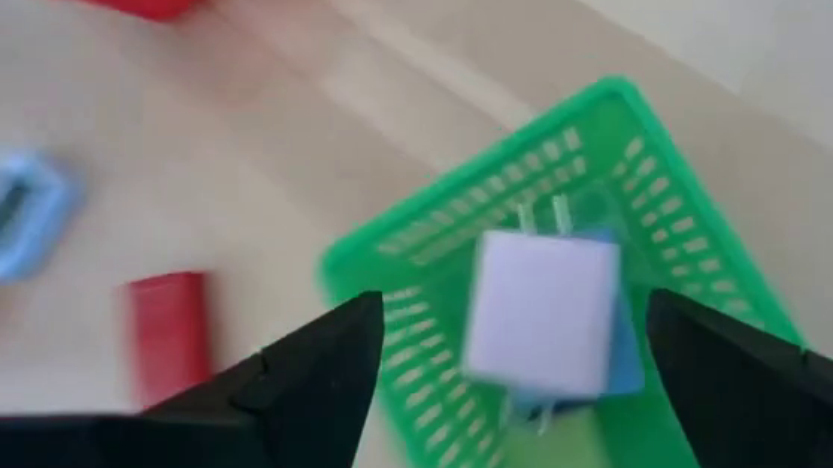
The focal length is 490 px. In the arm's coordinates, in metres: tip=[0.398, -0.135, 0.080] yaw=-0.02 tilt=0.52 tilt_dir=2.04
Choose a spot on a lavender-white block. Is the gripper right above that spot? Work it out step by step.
Lavender-white block: pixel (545, 310)
Where the gripper would land: (540, 303)
Error right in the image ≈ 0.002 m
Error up in the image ≈ -0.001 m
Image right, in the arm's axes = (cos(yaw), sin(yaw)) = (cos(-0.02), sin(-0.02)) = (1.000, -0.020)
Image up, in the arm's axes = (-sin(yaw), cos(yaw)) = (0.020, 1.000)
Move = error right · image right + error up · image up = 0.002 · (1.000, -0.020) + (-0.001) · (0.020, 1.000) = (0.002, -0.001) m
Goal = tip + move = (0.398, -0.135) + (0.002, -0.001) = (0.400, -0.136) m
Distance to move = √(0.002² + (-0.001)²) = 0.002 m
Lined up (within 0.02 m)? 0.002 < 0.02, so yes
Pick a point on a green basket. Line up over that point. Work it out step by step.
Green basket: pixel (450, 263)
Where the gripper would land: (540, 303)
Error right in the image ≈ -0.040 m
Error up in the image ≈ 0.012 m
Image right, in the arm's axes = (cos(yaw), sin(yaw)) = (cos(-0.02), sin(-0.02)) = (1.000, -0.020)
Image up, in the arm's axes = (-sin(yaw), cos(yaw)) = (0.020, 1.000)
Move = error right · image right + error up · image up = -0.040 · (1.000, -0.020) + 0.012 · (0.020, 1.000) = (-0.040, 0.013) m
Goal = tip + move = (0.398, -0.135) + (-0.040, 0.013) = (0.358, -0.122) m
Distance to move = √((-0.040)² + 0.013²) = 0.042 m
Lined up before moving (within 0.02 m)? 0.042 ≥ 0.02, so no
